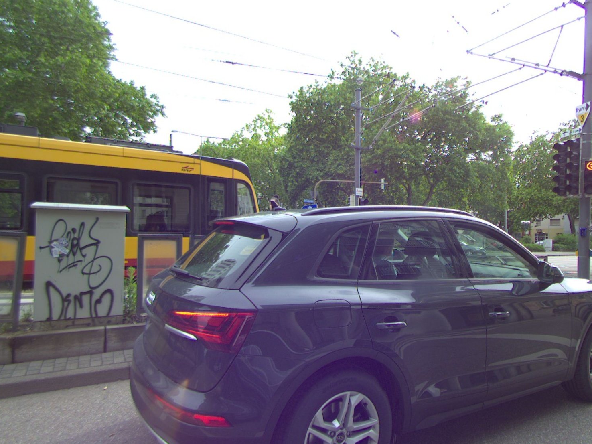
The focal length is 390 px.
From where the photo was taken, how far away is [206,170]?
1079 centimetres

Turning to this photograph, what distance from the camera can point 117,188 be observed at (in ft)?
31.9

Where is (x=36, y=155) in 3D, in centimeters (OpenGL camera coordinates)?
(-565, 139, -907)

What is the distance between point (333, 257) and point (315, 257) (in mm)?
253

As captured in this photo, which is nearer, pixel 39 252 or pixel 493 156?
pixel 39 252

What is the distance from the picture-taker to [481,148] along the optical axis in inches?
1694

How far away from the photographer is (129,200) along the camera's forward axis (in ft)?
32.5

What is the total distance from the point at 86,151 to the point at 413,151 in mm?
31198

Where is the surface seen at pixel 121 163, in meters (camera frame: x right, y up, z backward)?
(-4.17, 1.36, -9.83)

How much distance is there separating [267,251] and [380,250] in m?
1.79

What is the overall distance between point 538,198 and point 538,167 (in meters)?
5.64

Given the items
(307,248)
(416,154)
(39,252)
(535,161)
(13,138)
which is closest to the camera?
(307,248)

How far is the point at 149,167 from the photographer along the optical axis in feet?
33.1

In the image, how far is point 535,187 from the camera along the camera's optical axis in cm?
7187

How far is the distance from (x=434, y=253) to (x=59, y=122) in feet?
94.6

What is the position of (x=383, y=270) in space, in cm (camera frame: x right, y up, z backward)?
(80, -43, -354)

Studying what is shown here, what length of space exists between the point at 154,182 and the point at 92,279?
20.3ft

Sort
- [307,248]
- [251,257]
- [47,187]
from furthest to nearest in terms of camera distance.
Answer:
[47,187] > [307,248] > [251,257]

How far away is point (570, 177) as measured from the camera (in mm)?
9315

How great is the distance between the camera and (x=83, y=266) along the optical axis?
14.0 feet

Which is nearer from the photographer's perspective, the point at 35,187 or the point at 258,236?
the point at 258,236

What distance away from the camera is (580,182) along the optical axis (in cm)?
922

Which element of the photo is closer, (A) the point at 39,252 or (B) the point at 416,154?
(A) the point at 39,252
